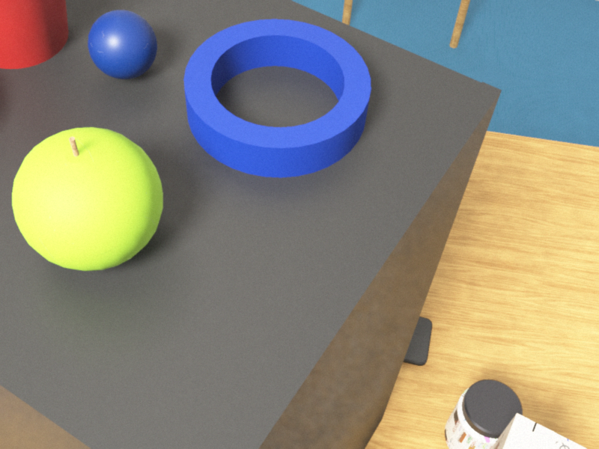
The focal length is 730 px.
the jar at pixel (481, 415) distance to camera: 79.1 cm
proximity winner the ball at pixel (122, 44) vs point (264, 336): point (264, 336)
the jar at pixel (481, 415) distance from the ball at pixel (122, 44): 57.0 cm
point (499, 357) observed depth: 94.3 cm
